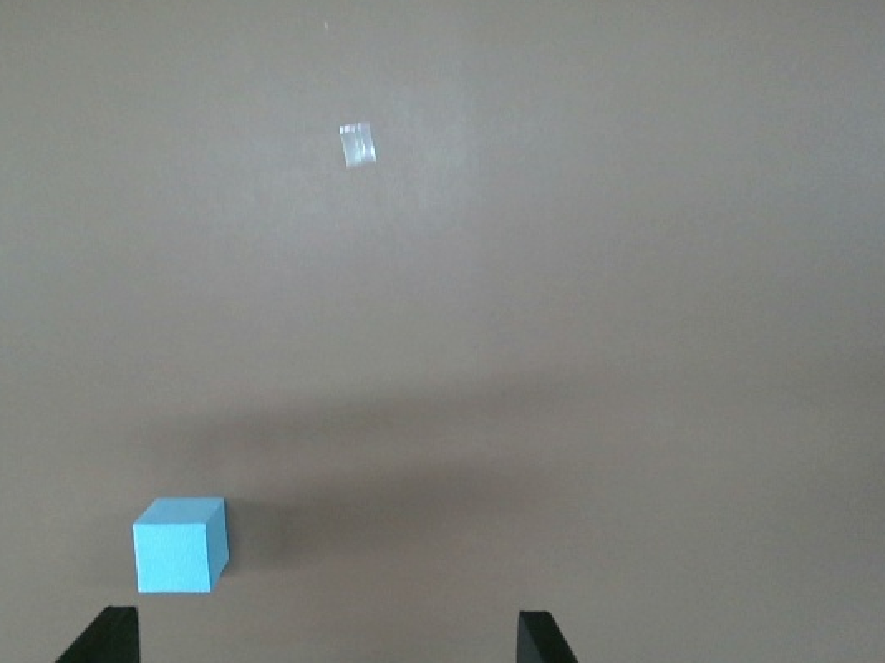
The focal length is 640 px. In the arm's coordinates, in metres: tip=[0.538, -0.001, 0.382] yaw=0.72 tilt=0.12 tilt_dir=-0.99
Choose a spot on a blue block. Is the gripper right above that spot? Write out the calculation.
Blue block: pixel (181, 547)
Spot straight below the gripper: (366, 358)
Gap right in the image: about -0.150 m
Gap up in the image: about -0.139 m
Image right, in the arm's axes = (cos(yaw), sin(yaw)) = (cos(0.72), sin(0.72)) = (0.752, 0.659)
Image up, in the arm's axes = (-sin(yaw), cos(yaw)) = (-0.659, 0.752)
Move = gap right * image right + gap up * image up = -0.150 * (0.752, 0.659) + (-0.139) * (-0.659, 0.752) = (-0.021, -0.203) m
Goal = tip + move = (0.538, -0.001) + (-0.021, -0.203) = (0.517, -0.204) m
Length of the move = sqrt((-0.021)^2 + (-0.203)^2) = 0.204 m
Lined up (within 0.02 m)? 0.204 >= 0.02, so no
